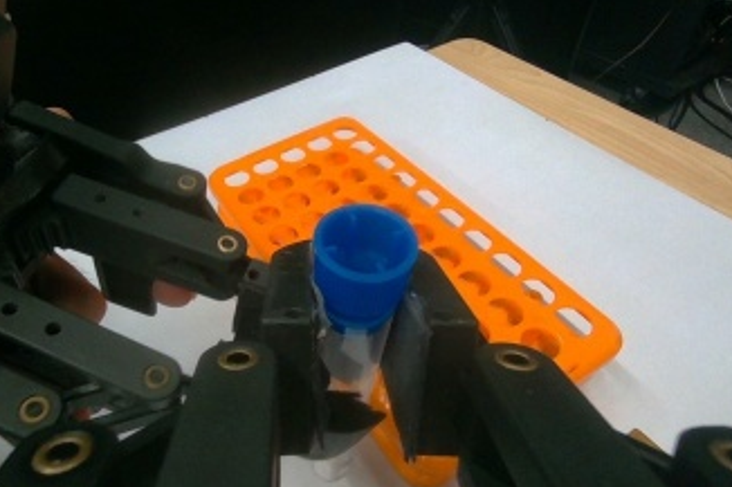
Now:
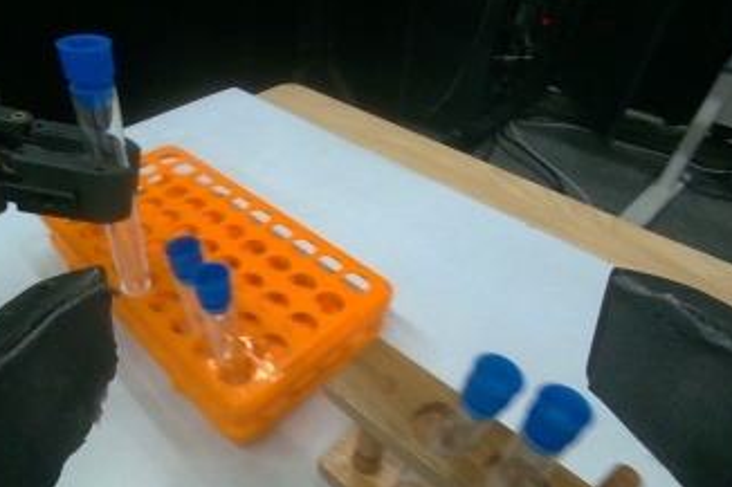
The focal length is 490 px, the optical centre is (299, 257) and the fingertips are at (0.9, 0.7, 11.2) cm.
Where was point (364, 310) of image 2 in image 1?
[586, 361]
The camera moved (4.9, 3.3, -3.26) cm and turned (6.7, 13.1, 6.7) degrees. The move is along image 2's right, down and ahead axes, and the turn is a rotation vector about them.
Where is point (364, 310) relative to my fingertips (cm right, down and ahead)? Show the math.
Match in image 1: (586, 361)
Lens distortion: small
Corrected for the turn = (586, 361) rotated by (-6.7, -13.1, -6.7) degrees = (469, 383)
Shift in x = 469 - 364 = 105 px
Pixels from centre = 469 - 299 = 170 px
Depth = (focal length * move right - pixels from centre * move ahead) / shift = (490 * 4.9 - 170 * (-3.26)) / 105 = (2401 - (-554.2)) / 105 = 2955.2 / 105 = 28.1 cm
Right of the camera = (x - centre x) * depth / focal length = (364 - 299) * 28.1 / 490 = 3.7 cm
Down from the camera = (y - centre y) * depth / focal length = (310 - 257) * 28.1 / 490 = 3.0 cm
Offset = (right, down, depth) - fingertips = (3.7, 3.0, 28.1) - (0.9, 0.7, 11.2) = (2.8, 2.3, 16.9) cm
Between the fingers? no
